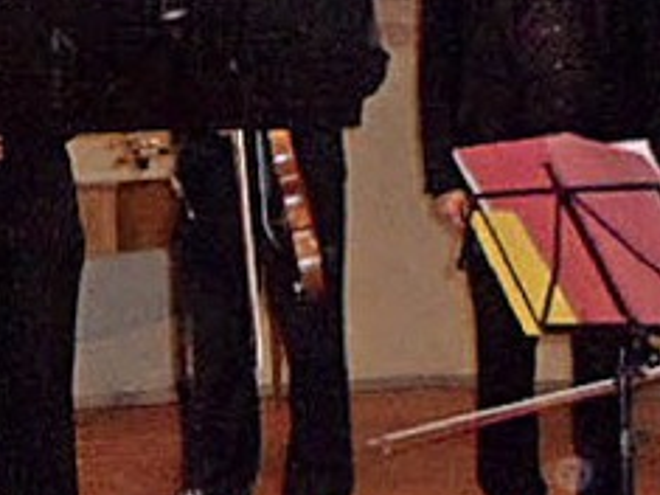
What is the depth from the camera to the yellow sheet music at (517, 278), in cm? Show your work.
Edge pixels: (484, 203), (553, 330)
True size across the line of sight ≈ 22.8 cm
Apparent size = √((553 − 484)² + (330 − 203)²) = 145 px
Focal length ≈ 2430 px
Distance from the camera = focal length × true size / apparent size = 2430 × 22.8 / 145 = 382.1 cm
